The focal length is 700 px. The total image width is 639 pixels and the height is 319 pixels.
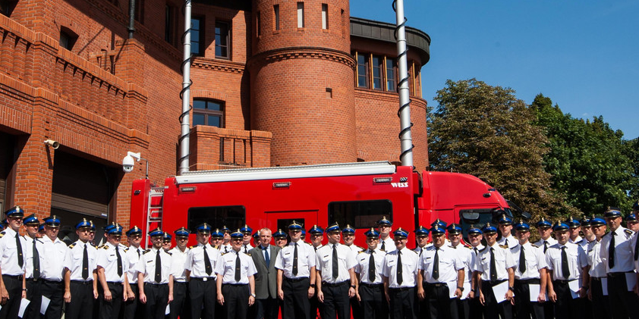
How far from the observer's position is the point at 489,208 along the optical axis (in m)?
13.3

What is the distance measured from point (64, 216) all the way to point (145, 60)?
6.74m

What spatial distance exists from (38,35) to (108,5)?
557cm

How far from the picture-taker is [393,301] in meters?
10.5

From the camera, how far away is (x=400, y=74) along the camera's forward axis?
67.8ft

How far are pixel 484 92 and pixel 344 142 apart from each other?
39.2 ft

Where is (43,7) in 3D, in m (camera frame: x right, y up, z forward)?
(-5.92, 3.27, 14.69)

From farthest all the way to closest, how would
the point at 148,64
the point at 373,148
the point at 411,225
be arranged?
the point at 373,148 > the point at 148,64 > the point at 411,225

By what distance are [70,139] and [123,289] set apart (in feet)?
20.2

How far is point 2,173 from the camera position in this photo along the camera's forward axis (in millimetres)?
13862

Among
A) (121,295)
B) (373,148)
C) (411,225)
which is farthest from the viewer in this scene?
(373,148)

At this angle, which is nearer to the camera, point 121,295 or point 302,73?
point 121,295

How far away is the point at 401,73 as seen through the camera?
20659mm

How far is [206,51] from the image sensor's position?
82.7 ft

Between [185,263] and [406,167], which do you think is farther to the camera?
[406,167]

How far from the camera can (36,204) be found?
13.7m

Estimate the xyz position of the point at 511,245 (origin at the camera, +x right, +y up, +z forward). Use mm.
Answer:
(2771, -1249, 10349)

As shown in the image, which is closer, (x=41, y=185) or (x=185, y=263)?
(x=185, y=263)

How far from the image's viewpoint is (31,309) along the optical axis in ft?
29.7

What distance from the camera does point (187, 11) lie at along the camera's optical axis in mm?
21547

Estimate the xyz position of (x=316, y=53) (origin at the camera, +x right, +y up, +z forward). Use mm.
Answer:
(-93, 3658, 24023)

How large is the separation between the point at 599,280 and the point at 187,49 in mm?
15332

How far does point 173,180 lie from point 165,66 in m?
9.39
